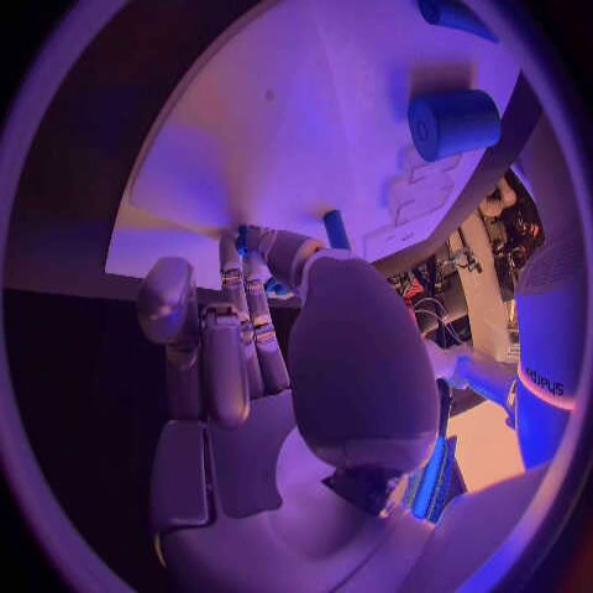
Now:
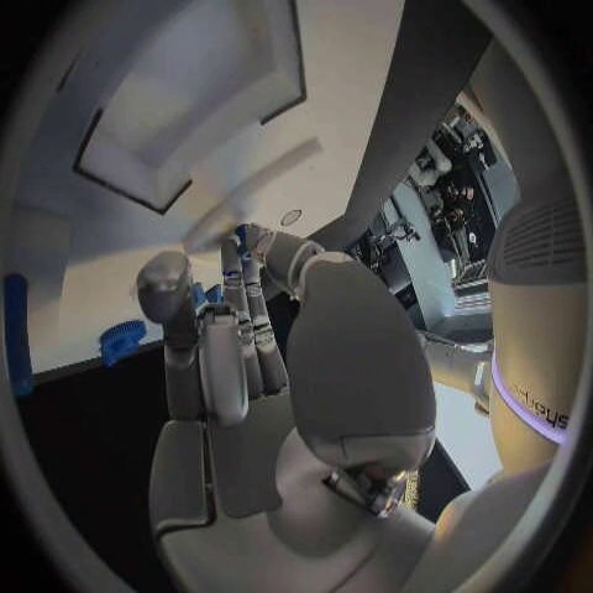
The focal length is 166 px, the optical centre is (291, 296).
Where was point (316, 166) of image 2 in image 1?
[428, 216]
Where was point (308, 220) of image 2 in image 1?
[410, 240]
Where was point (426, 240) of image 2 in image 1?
[488, 274]
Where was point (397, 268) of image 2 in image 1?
[456, 297]
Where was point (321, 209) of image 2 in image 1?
[419, 235]
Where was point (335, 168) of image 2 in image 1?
[434, 217]
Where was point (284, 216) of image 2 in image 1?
[405, 236]
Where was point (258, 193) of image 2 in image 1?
[406, 225]
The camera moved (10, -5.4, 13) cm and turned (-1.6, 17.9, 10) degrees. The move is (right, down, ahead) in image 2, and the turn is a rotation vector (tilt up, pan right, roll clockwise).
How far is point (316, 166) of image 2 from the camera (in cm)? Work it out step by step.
Same point in image 1: (428, 216)
Lens distortion: too large to triangulate
Depth ~ 10.7 cm
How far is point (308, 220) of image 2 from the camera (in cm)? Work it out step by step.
Same point in image 1: (410, 240)
Lens distortion: too large to triangulate
Depth ~ 18.9 cm
